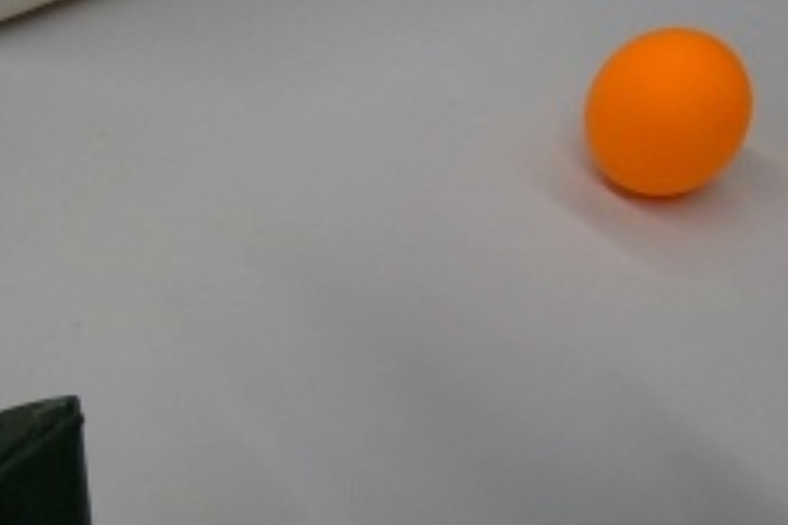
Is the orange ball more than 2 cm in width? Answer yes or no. yes
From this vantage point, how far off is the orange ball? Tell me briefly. 17.9 cm, roughly.
